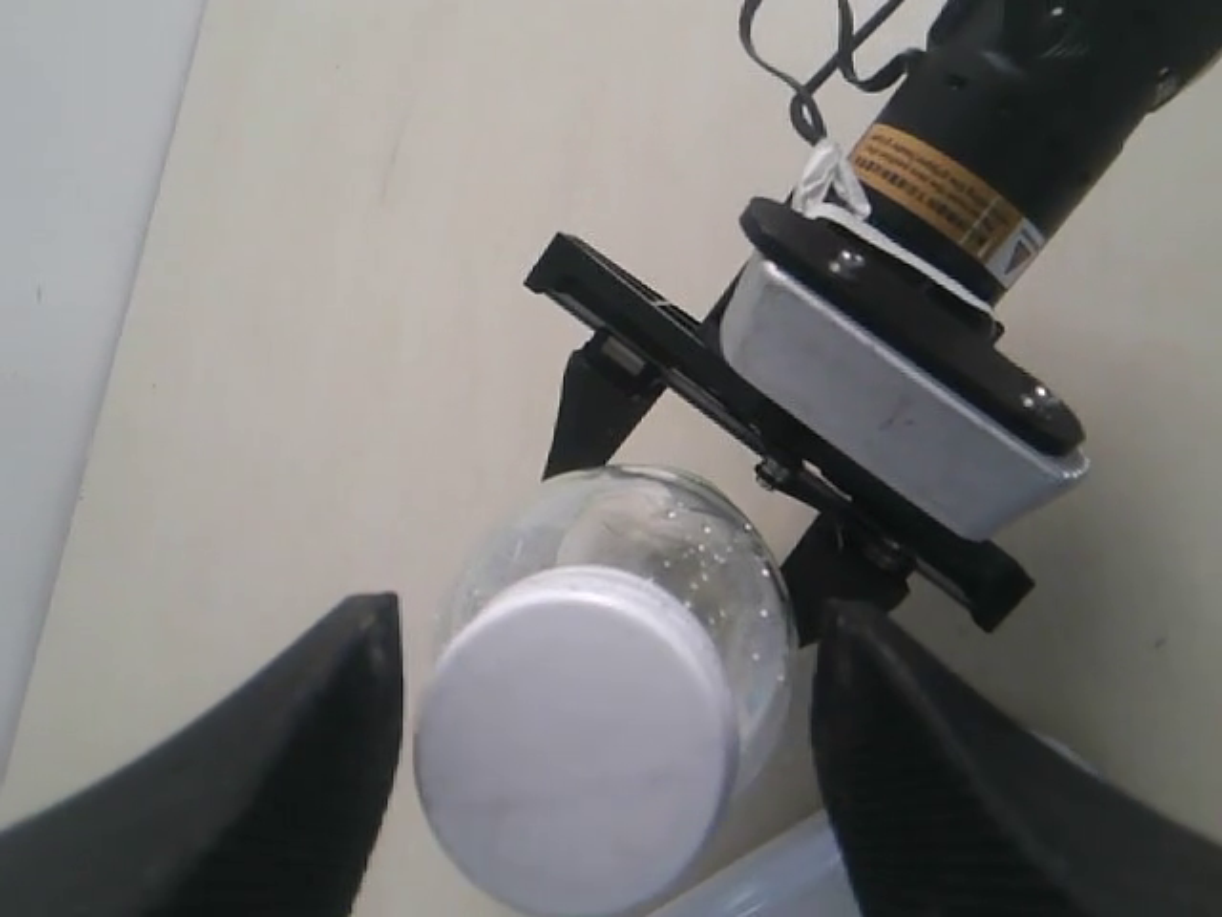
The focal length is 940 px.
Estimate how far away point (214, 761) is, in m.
0.08
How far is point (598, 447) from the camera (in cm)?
26.9
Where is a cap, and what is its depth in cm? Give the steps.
Position in the image: (579, 734)
Opposite edges: (461, 868), (696, 622)
Apparent size = √((696 − 461)² + (868 − 622)²) = 340 px
True size ≈ 4.0 cm
Distance from the camera = focal length × true size ÷ apparent size = 940 × 4.0 ÷ 340 = 11.1 cm
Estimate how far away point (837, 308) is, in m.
0.18
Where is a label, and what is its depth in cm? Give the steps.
Position in the image: (898, 163)
Opposite edges: (864, 138), (1032, 261)
Apparent size = √((1032 − 864)² + (261 − 138)²) = 208 px
True size ≈ 5.2 cm
Distance from the camera = focal length × true size ÷ apparent size = 940 × 5.2 ÷ 208 = 23.5 cm
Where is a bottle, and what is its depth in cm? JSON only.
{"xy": [604, 702], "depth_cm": 10.8}
